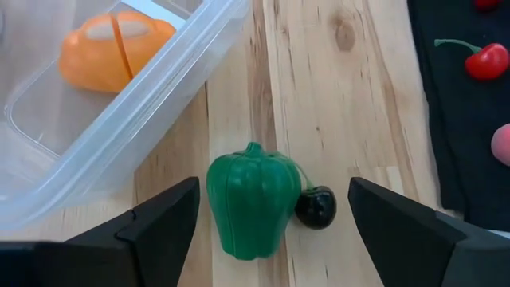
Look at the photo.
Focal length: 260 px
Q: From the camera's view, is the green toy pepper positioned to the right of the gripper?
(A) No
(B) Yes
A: (A) No
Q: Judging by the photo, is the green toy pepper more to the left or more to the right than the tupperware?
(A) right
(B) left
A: (A) right
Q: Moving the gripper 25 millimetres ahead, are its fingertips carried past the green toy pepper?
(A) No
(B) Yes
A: (B) Yes
